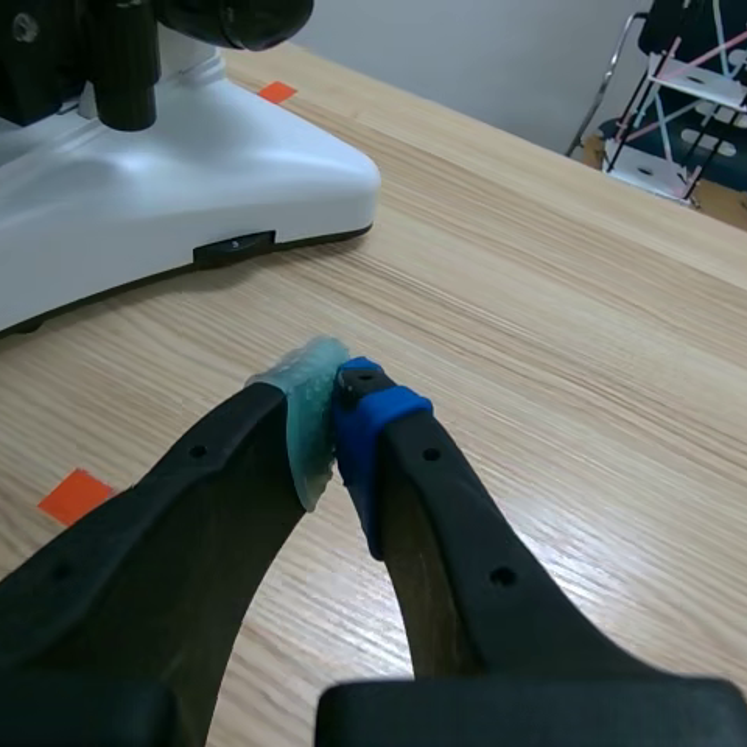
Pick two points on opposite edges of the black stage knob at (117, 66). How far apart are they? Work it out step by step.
Real size ≈ 2.5 cm
Endpoints: (87, 66), (159, 66)
Size in the image = 159 − 87 = 72 px
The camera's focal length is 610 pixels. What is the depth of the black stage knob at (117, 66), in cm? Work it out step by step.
Distance = focal length × real size ÷ size in the image = 610 × 2.5 ÷ 72 = 21.2 cm
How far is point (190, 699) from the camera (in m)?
0.080
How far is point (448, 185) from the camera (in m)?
0.406
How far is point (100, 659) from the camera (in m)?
0.062
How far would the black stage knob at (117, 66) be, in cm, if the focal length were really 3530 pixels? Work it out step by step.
Distance = focal length × real size ÷ size in the image = 3530 × 2.5 ÷ 72 = 122.6 cm
